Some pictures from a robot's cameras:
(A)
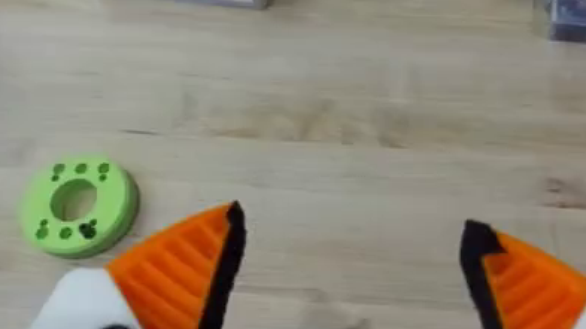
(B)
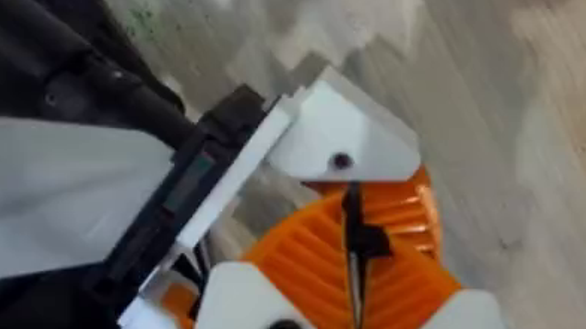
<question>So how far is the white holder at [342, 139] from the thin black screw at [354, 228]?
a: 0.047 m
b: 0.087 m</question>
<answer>a</answer>
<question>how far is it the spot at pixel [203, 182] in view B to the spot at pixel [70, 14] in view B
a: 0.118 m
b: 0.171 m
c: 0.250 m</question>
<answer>c</answer>
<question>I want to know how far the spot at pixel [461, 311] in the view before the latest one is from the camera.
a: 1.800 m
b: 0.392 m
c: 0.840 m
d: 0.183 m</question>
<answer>b</answer>
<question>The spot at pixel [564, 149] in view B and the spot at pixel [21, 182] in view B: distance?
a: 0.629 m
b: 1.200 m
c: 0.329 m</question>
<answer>c</answer>
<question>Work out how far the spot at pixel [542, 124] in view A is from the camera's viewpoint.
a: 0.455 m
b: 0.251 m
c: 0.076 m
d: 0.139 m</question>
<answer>a</answer>
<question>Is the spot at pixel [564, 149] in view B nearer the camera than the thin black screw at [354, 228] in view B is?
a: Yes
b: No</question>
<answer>b</answer>
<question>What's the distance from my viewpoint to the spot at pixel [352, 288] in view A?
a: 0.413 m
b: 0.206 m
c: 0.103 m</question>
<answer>a</answer>
